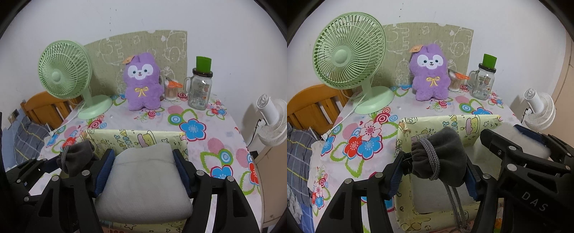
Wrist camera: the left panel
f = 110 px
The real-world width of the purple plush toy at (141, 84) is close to 11.9 cm.
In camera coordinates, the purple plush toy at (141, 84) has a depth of 35.7 cm.
